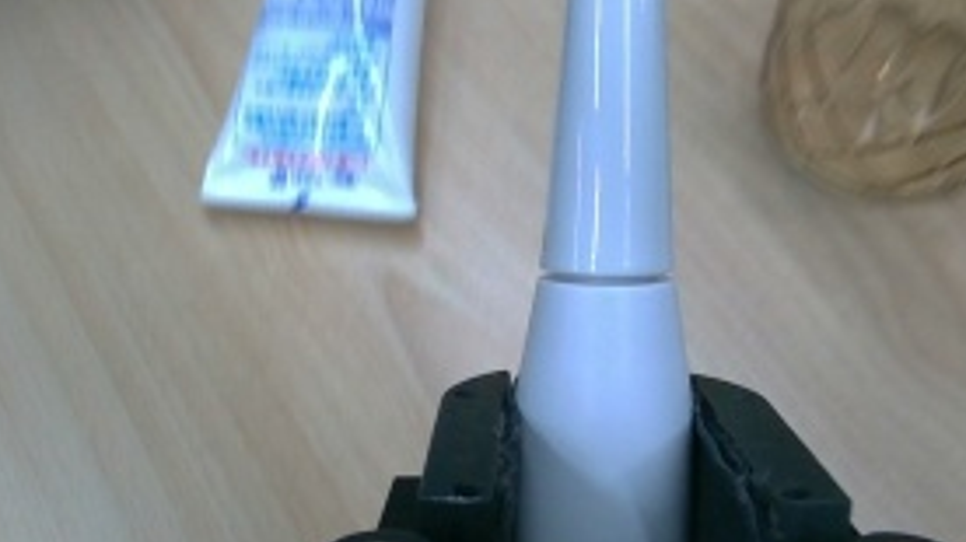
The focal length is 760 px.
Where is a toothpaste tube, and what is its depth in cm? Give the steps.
Pixel: (313, 152)
Edges: (241, 87), (415, 95)
Size in the image = √((415 - 241)² + (95 - 87)²) = 174 px
Actual size ≈ 4.8 cm
Depth = focal length · actual size / size in the image = 760 · 4.8 / 174 = 21.0 cm
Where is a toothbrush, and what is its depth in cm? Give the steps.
Pixel: (600, 379)
Edges: (519, 386), (687, 389)
Size in the image = √((687 - 519)² + (389 - 386)²) = 168 px
Actual size ≈ 2.0 cm
Depth = focal length · actual size / size in the image = 760 · 2.0 / 168 = 9.0 cm
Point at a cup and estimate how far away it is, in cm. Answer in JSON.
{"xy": [925, 61], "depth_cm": 16.2}
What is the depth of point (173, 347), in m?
0.203
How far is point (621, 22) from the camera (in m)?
0.086
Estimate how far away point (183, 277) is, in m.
0.210
